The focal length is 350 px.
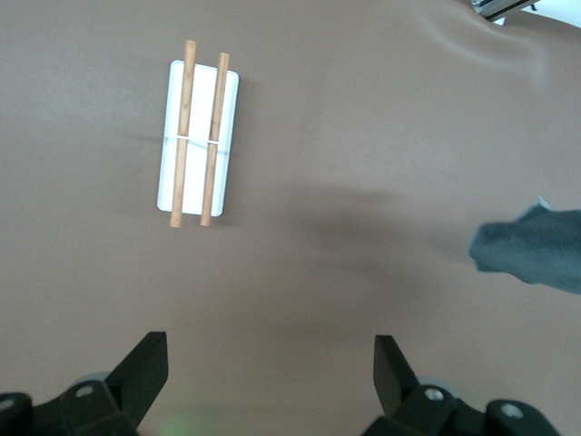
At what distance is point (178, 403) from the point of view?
0.66 m

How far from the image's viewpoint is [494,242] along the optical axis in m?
0.44

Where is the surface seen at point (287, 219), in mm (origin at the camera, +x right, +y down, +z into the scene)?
(-11, -5, 642)

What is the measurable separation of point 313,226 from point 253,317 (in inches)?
8.05

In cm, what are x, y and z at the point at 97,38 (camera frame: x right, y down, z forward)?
(-29.4, -27.6, 52.4)

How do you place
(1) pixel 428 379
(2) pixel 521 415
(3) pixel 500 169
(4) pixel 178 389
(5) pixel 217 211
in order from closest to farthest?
(2) pixel 521 415, (5) pixel 217 211, (4) pixel 178 389, (3) pixel 500 169, (1) pixel 428 379

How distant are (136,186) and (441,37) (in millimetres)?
604

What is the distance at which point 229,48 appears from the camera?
56.7 centimetres

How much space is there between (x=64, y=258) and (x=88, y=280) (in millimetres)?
52

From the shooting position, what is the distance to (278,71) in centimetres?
59.1

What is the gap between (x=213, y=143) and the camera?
0.49 metres

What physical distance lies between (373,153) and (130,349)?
56.5 cm

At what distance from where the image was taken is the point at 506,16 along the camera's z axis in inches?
26.02

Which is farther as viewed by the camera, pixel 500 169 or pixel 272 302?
pixel 500 169

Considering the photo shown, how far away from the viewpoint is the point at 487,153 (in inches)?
27.96

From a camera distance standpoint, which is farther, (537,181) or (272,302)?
(537,181)

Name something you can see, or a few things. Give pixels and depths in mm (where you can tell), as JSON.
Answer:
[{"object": "towel", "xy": [535, 250], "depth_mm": 392}, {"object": "rack", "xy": [195, 133]}]

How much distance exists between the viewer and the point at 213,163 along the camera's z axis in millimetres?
499
